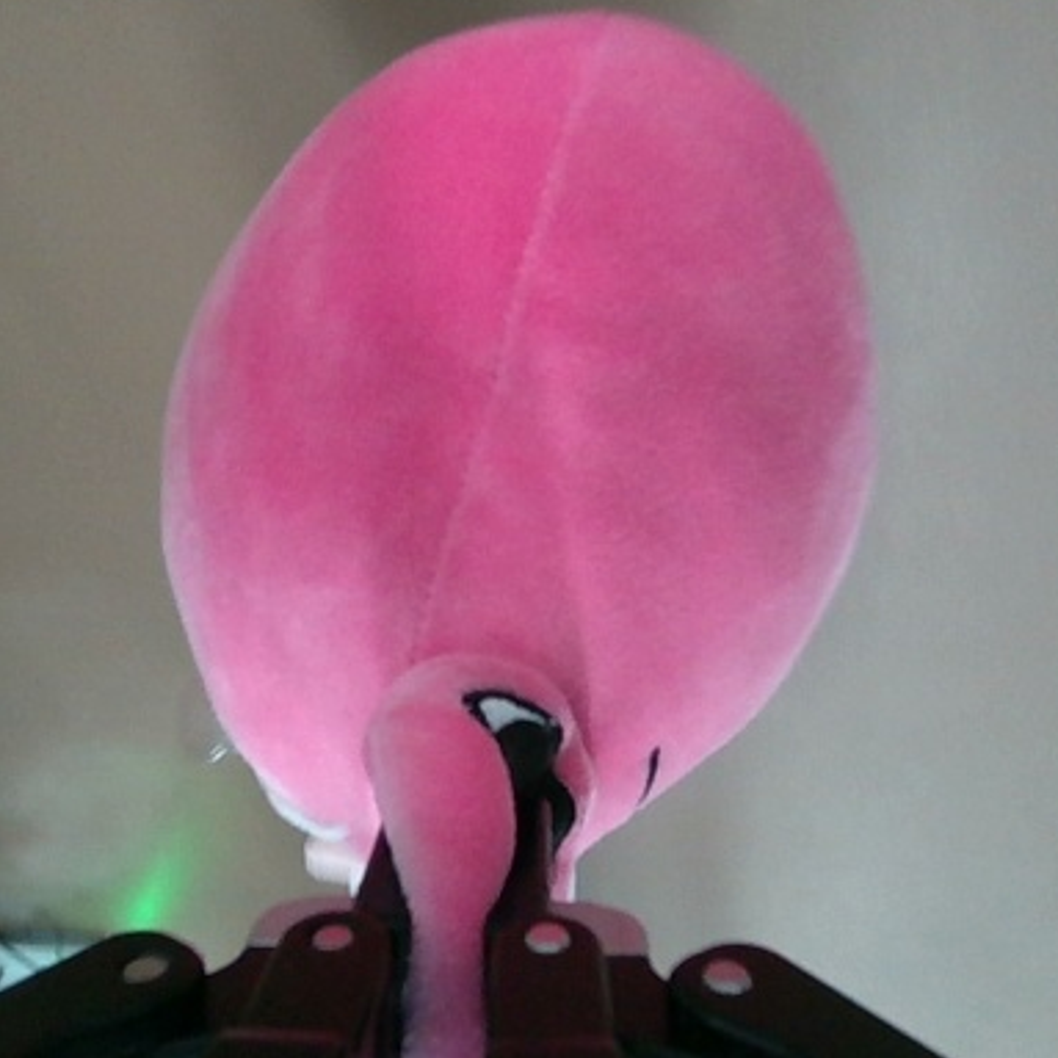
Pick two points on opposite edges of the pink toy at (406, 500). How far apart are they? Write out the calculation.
True span ≈ 12.2 cm
Opposite edges: (182, 354), (744, 721)
Span in pixels = √((744 − 182)² + (721 − 354)²) = 671 px
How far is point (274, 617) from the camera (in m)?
0.174
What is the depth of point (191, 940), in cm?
98.7
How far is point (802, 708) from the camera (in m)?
0.580
